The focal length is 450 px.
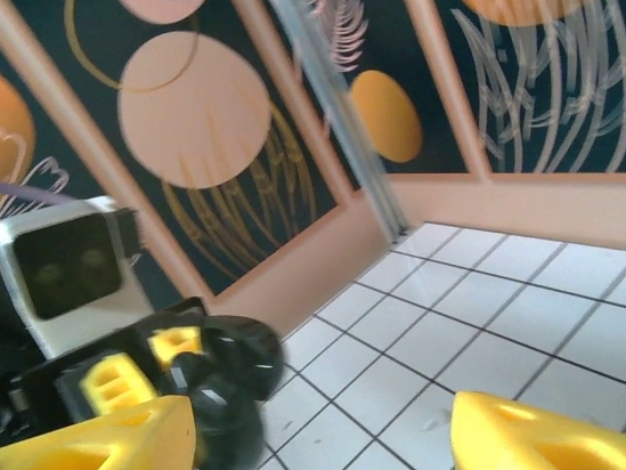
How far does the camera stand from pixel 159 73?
0.73 meters

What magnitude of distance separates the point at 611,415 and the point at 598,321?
13.0cm

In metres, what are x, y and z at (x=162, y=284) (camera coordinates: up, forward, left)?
(-0.085, 0.762, 0.256)

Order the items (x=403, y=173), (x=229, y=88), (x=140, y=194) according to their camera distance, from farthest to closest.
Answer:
(x=403, y=173) → (x=229, y=88) → (x=140, y=194)

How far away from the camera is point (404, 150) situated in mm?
836

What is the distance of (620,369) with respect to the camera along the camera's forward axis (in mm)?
450

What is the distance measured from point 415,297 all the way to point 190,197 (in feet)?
1.35

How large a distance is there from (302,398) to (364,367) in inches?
3.90

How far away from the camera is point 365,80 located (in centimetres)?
80.8

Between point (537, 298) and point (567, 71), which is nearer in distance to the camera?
point (567, 71)

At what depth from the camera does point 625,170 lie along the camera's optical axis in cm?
53.7

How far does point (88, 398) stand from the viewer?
163 mm

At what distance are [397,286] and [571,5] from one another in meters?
0.46

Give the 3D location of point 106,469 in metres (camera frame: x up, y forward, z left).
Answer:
(-0.033, 0.062, 0.029)

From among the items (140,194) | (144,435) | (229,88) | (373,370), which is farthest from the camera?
(229,88)

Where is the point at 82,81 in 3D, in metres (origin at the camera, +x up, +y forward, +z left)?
(0.229, 0.677, 0.345)

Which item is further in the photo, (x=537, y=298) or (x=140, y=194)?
(x=140, y=194)

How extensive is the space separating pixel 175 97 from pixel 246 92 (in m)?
0.13

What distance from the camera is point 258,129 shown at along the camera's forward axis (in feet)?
2.69

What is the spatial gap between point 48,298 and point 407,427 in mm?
439

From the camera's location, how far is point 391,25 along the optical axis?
0.69 meters

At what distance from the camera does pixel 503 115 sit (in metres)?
0.63

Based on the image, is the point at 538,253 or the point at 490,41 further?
the point at 538,253
